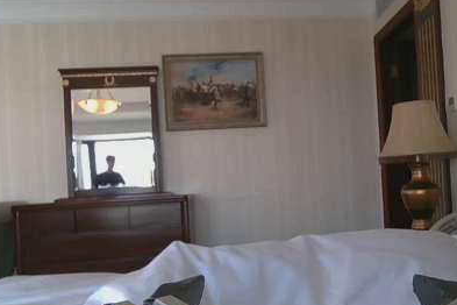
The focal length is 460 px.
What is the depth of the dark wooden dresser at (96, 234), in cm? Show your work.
True size: about 112.8 cm
Endpoints: (17, 239), (190, 229)
Size in the image = sqrt((190 - 17)^2 + (239 - 229)^2) = 173 px
Depth = focal length * true size / size in the image = 460 * 112.8 / 173 = 299.9 cm
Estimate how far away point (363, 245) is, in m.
0.596
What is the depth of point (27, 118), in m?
3.459
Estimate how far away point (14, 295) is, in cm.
136.2
